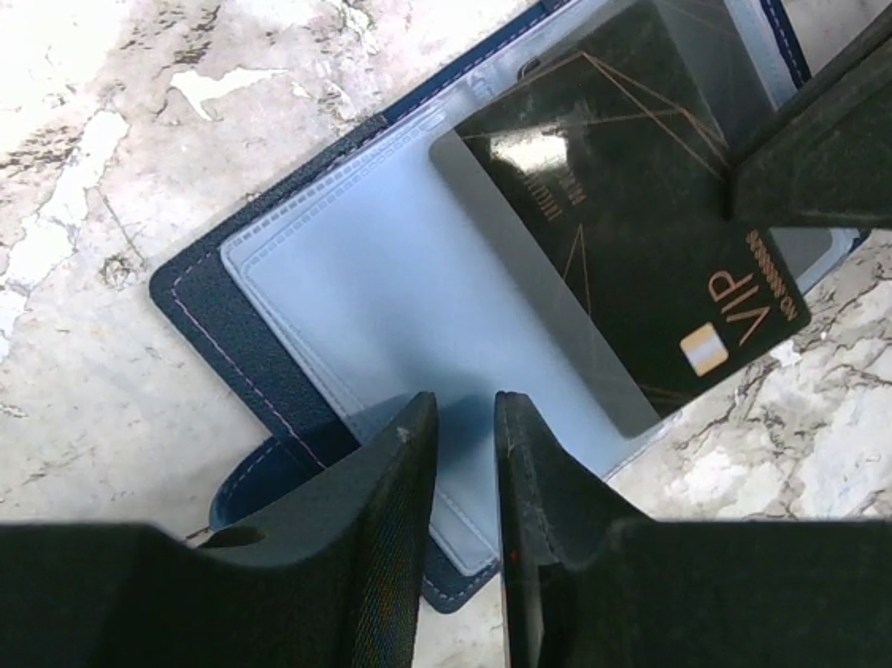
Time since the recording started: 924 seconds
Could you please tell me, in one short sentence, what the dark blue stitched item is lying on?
The dark blue stitched item is lying on a pale, marble-patterned surface.
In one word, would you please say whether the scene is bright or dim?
Bright
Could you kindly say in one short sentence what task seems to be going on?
A gripper seems to be putting a black card into a clear-pocketed holder or taking it out.
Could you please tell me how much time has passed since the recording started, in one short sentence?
924 seconds have passed since the recording started.
Please check if the black credit card near 629,202's width goes beyond 6 centimetres. (yes/no)
No.
Report the longest visible dimension of the black credit card near 629,202. (in cm) Round it. Don't use digits.
Eight centimetres.
